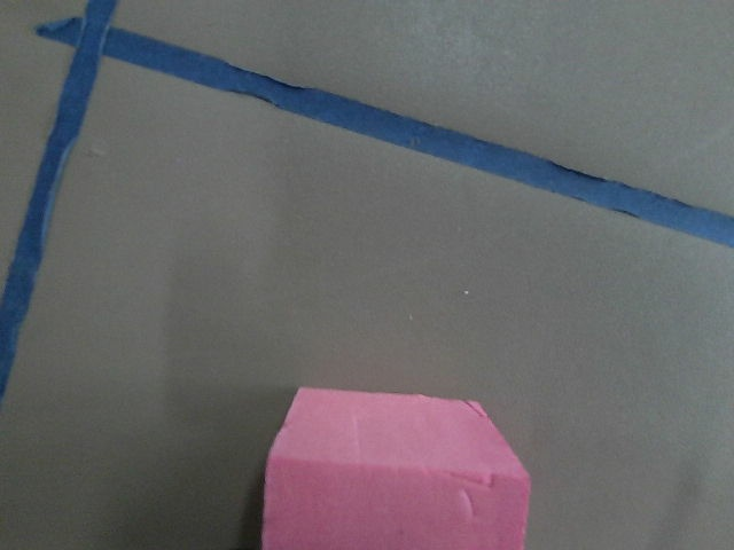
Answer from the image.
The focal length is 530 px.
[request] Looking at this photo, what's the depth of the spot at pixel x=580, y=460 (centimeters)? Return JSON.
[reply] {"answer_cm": 18.7}
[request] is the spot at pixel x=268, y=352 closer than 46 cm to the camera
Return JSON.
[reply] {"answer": true}
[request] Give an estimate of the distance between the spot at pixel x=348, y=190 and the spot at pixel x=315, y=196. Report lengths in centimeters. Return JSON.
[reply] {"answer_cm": 1.1}
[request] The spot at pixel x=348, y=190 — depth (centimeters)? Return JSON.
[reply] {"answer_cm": 18.1}
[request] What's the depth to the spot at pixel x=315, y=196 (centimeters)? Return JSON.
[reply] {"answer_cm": 18.1}
